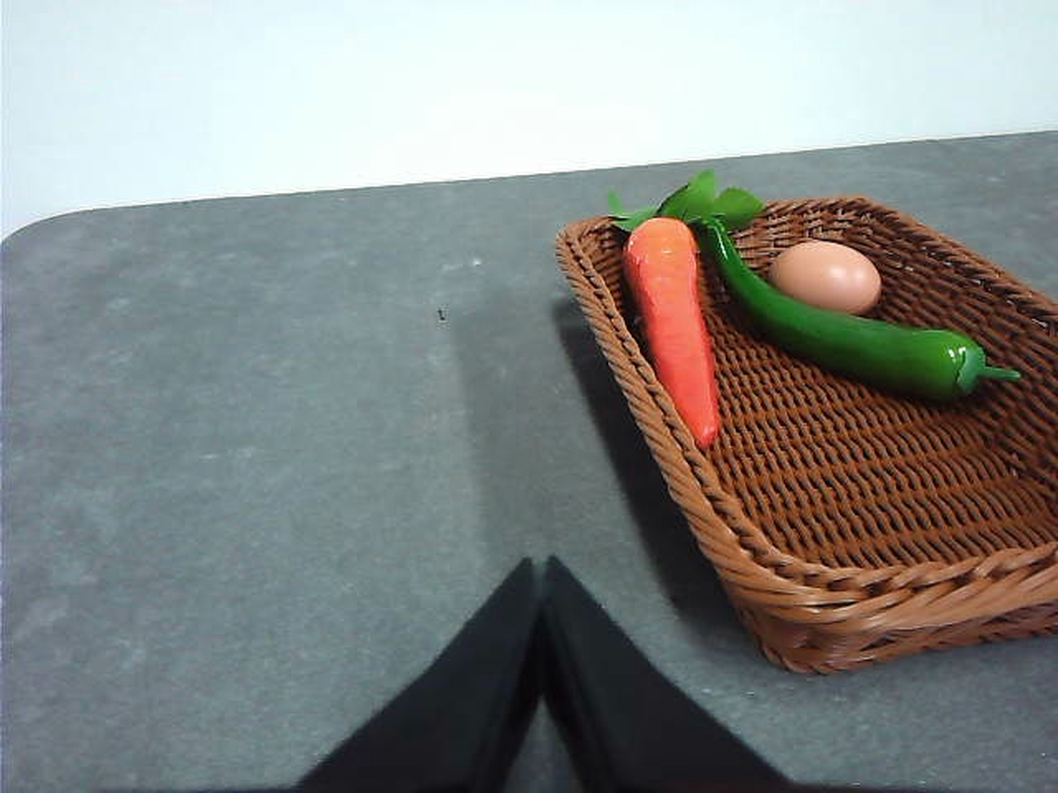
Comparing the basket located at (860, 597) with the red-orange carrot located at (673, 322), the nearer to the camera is the basket.
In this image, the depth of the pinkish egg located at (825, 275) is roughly 40.3 cm.
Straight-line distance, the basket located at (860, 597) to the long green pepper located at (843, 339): 20.4 cm.
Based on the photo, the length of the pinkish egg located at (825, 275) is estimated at 5.9 cm.
